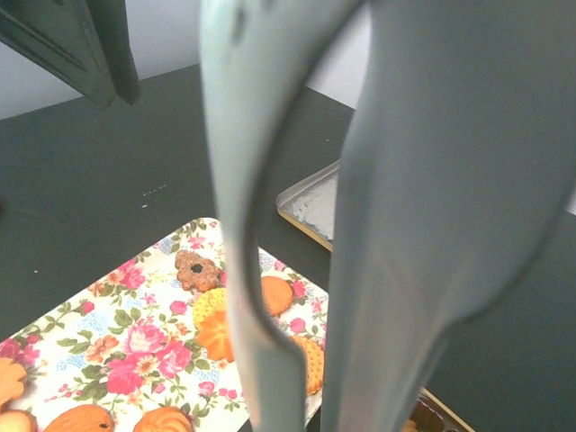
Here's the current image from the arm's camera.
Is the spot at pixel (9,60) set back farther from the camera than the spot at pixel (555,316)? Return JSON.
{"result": true}
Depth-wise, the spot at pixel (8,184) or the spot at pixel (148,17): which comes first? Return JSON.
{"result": "spot at pixel (8,184)"}
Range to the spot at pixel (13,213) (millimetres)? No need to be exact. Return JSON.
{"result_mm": 417}
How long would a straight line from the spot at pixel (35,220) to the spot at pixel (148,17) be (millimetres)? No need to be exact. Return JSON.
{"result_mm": 460}
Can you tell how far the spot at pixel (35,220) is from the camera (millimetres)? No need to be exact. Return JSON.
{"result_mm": 413}
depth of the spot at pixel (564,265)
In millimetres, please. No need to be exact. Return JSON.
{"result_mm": 436}
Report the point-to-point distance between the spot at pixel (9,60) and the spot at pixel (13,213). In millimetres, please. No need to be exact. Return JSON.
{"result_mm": 301}
